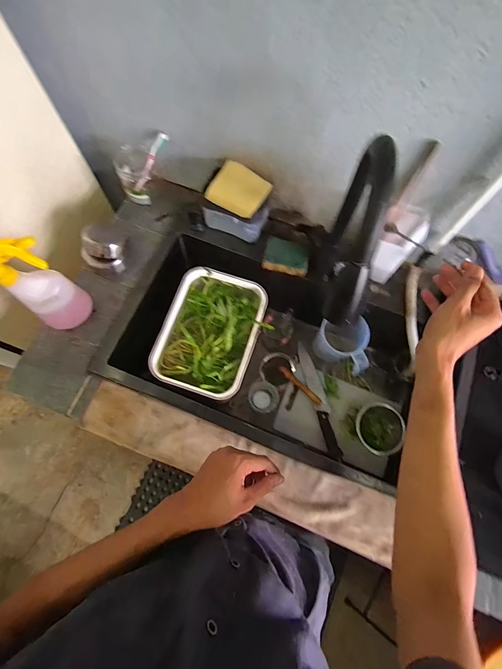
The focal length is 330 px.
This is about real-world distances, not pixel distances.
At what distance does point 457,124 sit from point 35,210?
83.6cm

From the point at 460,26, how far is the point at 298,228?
0.366m

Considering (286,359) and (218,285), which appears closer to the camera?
(218,285)

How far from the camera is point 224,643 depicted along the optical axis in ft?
0.990

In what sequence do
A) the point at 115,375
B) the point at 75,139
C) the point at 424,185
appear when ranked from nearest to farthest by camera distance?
the point at 424,185
the point at 115,375
the point at 75,139

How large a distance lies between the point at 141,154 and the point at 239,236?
29.3cm

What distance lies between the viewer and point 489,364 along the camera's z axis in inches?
27.11

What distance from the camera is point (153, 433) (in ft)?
2.080

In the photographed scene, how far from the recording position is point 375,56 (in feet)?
1.409

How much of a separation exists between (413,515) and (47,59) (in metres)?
0.966

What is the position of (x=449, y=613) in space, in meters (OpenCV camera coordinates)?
(0.197, 0.277, 0.332)

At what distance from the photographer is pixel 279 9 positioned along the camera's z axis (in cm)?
42.3

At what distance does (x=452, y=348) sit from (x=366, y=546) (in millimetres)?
408

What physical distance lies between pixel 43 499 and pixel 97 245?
124.1 centimetres

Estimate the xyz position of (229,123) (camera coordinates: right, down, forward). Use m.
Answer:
(-0.043, -0.421, 0.646)

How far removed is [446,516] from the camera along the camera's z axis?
37.5 centimetres

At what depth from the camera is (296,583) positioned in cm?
48.3

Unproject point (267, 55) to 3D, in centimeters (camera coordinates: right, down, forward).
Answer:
(2.4, -41.2, 47.8)

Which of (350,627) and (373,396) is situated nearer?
(373,396)

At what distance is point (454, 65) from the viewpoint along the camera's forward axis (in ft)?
1.342

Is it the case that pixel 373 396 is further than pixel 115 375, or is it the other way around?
pixel 373 396

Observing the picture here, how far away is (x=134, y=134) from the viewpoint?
0.719 meters

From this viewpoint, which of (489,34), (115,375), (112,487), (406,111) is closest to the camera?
(489,34)
